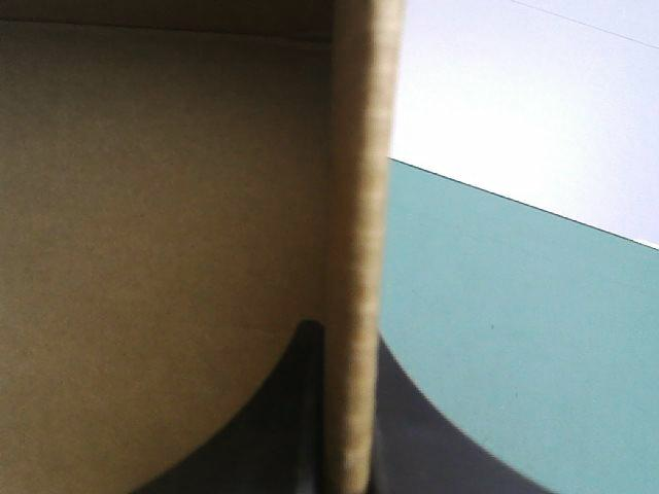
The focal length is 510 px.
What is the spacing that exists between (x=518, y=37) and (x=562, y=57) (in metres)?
0.055

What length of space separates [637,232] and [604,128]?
4.90 inches

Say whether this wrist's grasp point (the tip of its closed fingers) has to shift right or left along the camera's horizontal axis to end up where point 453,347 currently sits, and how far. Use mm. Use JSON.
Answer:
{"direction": "right", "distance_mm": 101}

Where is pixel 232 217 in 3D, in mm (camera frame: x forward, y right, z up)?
(164, -31, 2)

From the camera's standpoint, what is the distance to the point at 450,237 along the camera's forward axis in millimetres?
475

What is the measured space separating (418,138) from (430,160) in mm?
28

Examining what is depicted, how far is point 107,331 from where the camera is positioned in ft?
0.556

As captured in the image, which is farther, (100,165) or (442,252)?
(442,252)

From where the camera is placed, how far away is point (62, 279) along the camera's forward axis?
0.168 metres

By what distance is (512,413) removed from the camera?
1.315 ft

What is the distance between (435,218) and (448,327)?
0.107m

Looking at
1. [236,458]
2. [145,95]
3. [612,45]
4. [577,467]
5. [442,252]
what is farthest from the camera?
[612,45]

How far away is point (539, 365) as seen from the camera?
0.424 metres

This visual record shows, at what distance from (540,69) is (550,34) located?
0.037m

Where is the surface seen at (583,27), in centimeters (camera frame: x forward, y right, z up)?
(56.0, 27.8, 21.4)

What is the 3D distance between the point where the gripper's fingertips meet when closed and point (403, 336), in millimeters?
308

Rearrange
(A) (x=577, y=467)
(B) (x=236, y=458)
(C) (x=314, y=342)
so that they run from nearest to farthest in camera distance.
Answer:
(B) (x=236, y=458) → (C) (x=314, y=342) → (A) (x=577, y=467)

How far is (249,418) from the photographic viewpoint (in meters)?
0.078

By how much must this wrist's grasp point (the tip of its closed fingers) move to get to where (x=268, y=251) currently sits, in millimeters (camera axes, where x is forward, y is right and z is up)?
(43, -21, 23)

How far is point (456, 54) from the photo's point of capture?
557 millimetres

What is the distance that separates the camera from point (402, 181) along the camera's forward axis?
0.498 meters

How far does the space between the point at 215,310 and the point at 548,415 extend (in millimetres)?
339

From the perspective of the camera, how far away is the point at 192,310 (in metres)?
0.168

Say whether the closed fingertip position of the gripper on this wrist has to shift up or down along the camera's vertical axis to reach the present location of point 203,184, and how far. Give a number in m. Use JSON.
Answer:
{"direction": "up", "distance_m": 0.044}

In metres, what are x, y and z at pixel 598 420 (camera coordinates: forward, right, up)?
(0.409, 0.215, -0.157)

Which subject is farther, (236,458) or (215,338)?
(215,338)
